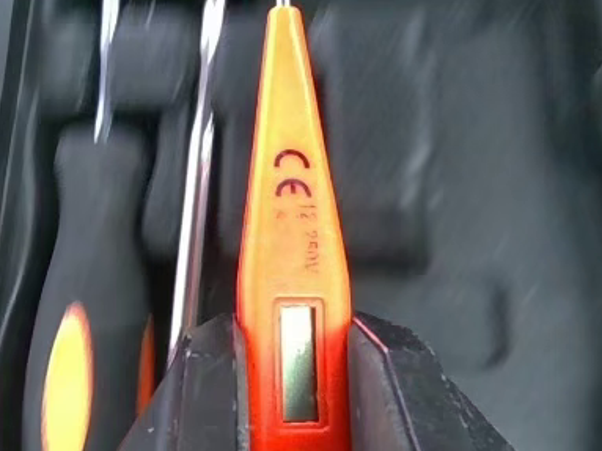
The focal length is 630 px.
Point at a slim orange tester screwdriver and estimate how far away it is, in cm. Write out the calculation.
Position in the image: (289, 300)
Edges: (243, 335), (348, 331)
Apparent size = √((348 − 243)² + (335 − 331)²) = 105 px
Real size ≈ 1.5 cm
Distance = focal length × real size / apparent size = 630 × 1.5 / 105 = 9.0 cm
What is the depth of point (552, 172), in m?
0.12
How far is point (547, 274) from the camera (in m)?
0.12
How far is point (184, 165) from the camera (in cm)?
12.4
